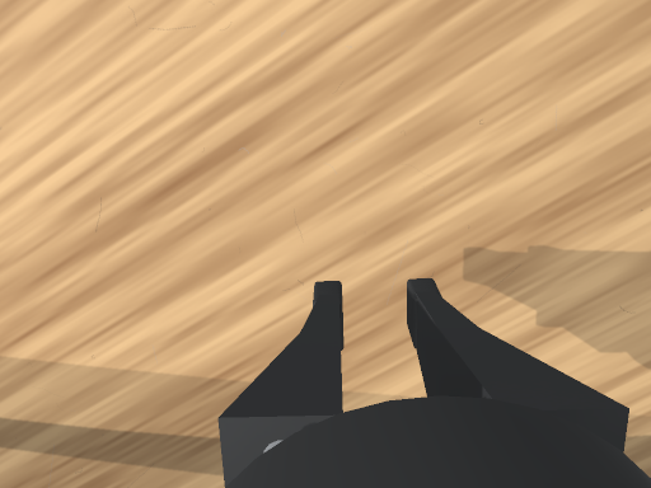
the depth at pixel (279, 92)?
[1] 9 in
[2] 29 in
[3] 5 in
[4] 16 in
1
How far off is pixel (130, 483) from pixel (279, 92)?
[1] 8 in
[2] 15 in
1
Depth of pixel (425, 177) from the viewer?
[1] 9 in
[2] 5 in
1
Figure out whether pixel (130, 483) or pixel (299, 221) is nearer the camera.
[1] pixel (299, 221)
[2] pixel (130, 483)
1
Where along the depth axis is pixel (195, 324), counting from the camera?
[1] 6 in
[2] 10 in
2
